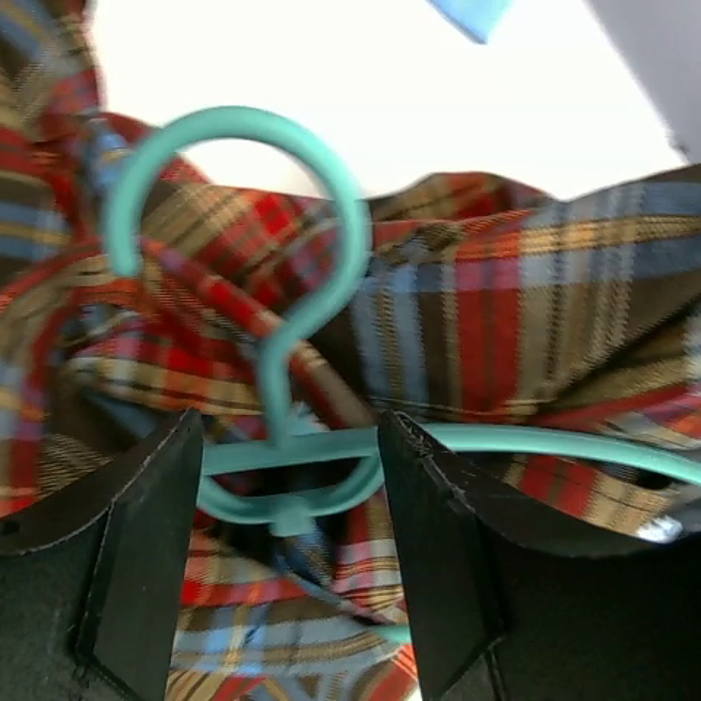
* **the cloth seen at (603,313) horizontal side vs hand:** right
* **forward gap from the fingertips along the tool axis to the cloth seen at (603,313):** 20 mm
